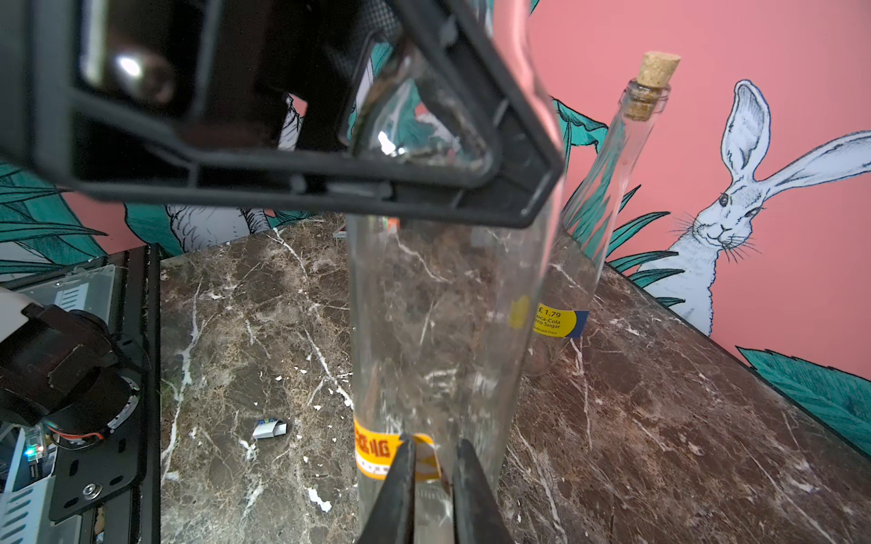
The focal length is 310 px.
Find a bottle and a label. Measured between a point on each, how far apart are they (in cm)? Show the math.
Bottle: at (588, 218), depth ~ 27.2 cm
Label: at (560, 323), depth ~ 32.9 cm
Difference in the image plane ~ 9.6 cm
Depth difference = 32.9 - 27.2 = 5.7 cm
Straight-line distance = sqrt(difference in the image plane**2 + depth difference**2) = sqrt(9.6**2 + 5.7**2) = 11.2 cm
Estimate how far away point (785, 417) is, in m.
0.393
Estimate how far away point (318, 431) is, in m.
0.359
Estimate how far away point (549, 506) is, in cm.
31.8
